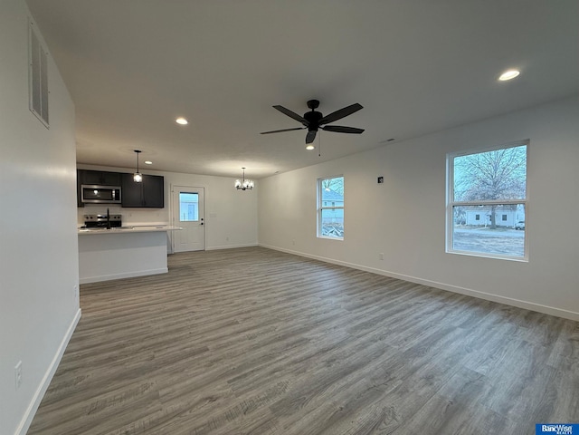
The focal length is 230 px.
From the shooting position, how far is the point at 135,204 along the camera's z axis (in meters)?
6.74

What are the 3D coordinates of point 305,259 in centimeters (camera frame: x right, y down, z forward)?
(44, 118, 643)

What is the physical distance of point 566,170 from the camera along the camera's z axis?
2.82 m

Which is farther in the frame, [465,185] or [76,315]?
[465,185]

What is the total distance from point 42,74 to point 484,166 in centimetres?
524

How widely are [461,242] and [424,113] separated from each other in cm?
217

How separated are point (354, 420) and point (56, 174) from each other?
3124 millimetres

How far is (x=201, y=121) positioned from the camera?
3441 millimetres

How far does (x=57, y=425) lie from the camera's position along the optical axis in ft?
4.64

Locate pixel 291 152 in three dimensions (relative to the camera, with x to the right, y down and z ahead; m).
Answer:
(0.05, -1.45, 5.14)

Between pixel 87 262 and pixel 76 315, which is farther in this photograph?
pixel 87 262

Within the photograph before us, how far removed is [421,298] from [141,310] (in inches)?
158

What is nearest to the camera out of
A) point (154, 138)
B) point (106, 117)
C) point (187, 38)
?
point (187, 38)

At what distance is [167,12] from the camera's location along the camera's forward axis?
5.21 ft

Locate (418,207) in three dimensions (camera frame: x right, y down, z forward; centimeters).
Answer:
(235, -17, 420)

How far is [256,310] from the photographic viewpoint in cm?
309

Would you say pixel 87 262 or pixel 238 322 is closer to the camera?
pixel 238 322

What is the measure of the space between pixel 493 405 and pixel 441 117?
334 centimetres

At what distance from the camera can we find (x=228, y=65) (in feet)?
7.11

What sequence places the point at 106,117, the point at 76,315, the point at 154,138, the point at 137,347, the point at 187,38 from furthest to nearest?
the point at 154,138
the point at 106,117
the point at 76,315
the point at 137,347
the point at 187,38

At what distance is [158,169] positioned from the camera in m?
6.94

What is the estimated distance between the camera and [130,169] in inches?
272

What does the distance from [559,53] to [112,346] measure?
16.2 ft
